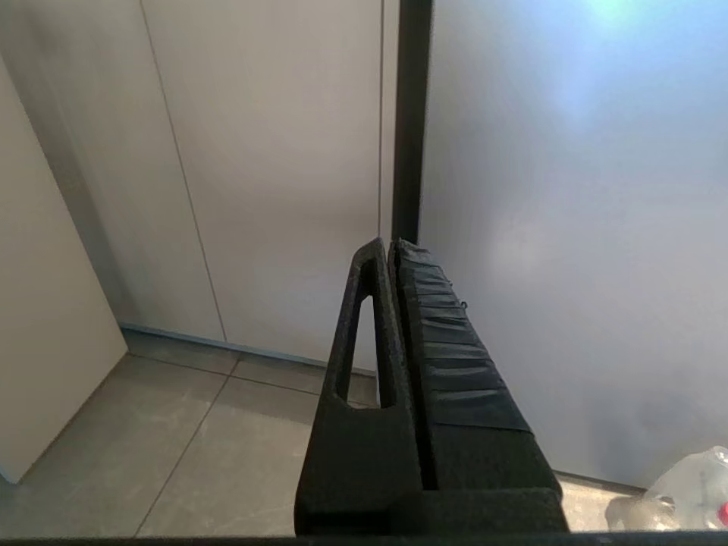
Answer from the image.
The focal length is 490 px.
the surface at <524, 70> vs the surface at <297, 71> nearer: The surface at <524, 70>.
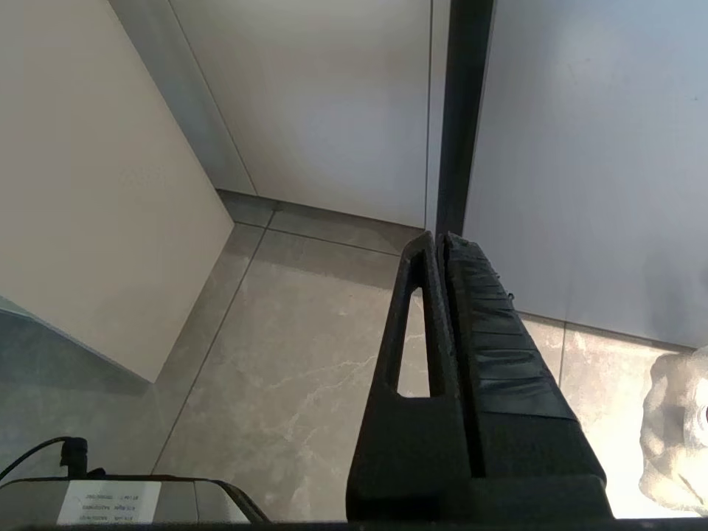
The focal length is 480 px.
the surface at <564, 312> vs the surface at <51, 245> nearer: The surface at <51, 245>.
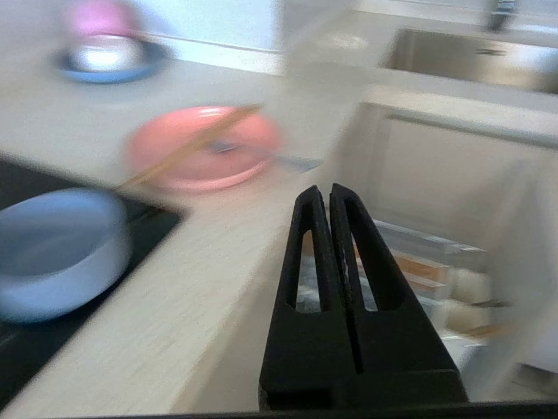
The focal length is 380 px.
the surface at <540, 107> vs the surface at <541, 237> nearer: The surface at <541, 237>.
